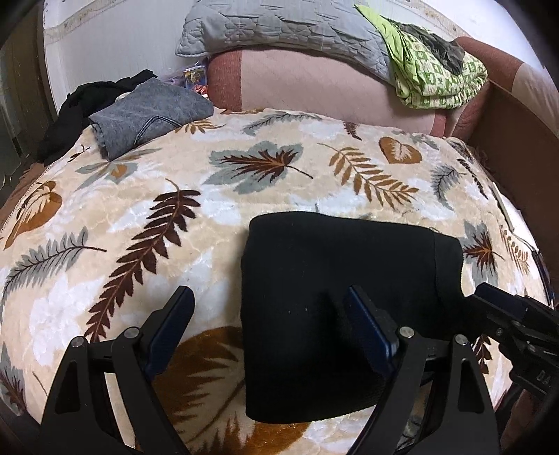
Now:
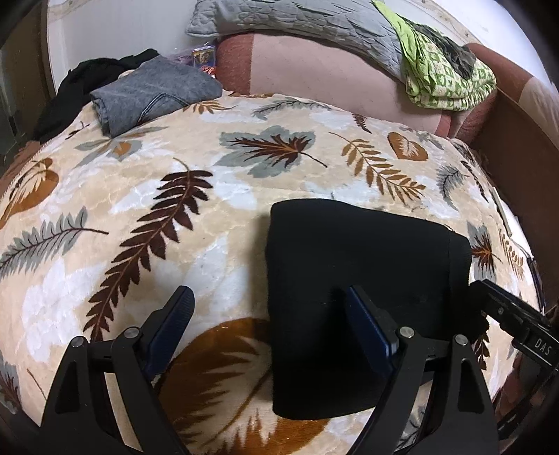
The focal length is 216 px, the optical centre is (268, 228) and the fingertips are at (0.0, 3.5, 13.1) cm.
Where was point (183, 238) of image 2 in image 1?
[172, 253]
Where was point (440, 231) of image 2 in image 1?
[424, 234]
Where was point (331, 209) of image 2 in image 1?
[310, 221]
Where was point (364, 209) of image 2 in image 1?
[344, 218]
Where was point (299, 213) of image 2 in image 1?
[278, 226]
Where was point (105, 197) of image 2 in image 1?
[103, 218]
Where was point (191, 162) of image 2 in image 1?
[182, 182]
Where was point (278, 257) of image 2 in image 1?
[256, 269]
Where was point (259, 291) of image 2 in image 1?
[240, 302]
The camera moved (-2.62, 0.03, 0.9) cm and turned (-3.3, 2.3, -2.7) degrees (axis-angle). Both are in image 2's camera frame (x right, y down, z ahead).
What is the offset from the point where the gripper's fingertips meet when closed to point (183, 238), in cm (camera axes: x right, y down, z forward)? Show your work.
Match in image 1: (172, 253)
Lens distortion: too large to triangulate
Depth by eye ≈ 18.6 cm
Right of the camera ≈ -7.8 cm
Down from the camera ≈ 0.8 cm
From the fingertips = (right, down, depth) − fingertips = (-7.8, 0.8, 18.6) − (0.0, 3.5, 13.1) = (-7.8, -2.7, 5.5) cm
Between the fingers? no
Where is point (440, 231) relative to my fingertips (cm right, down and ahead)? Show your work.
Match in image 1: (424, 234)
Lens distortion: too large to triangulate
Depth by eye ≈ 15.0 cm
Right of the camera ≈ 15.6 cm
Down from the camera ≈ 0.2 cm
From the fingertips = (right, down, depth) − fingertips = (15.6, 0.2, 15.0) − (0.0, 3.5, 13.1) = (15.6, -3.3, 1.9) cm
Between the fingers? no
